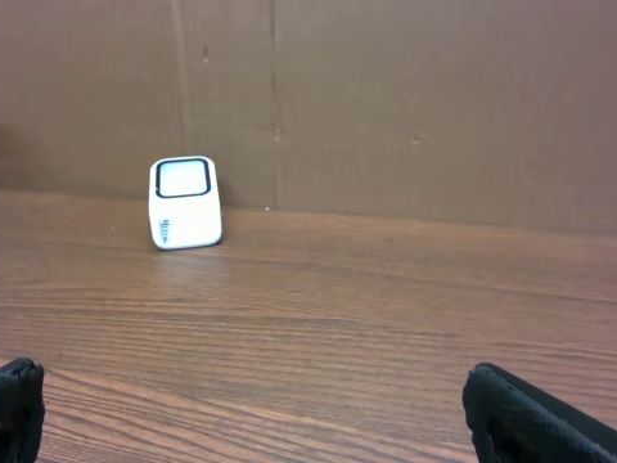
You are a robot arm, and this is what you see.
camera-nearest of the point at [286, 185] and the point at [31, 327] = The point at [31, 327].
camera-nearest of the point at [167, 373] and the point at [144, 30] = The point at [167, 373].
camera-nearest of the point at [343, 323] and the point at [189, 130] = The point at [343, 323].
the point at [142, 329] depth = 385 mm.
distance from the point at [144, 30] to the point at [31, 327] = 429 mm.
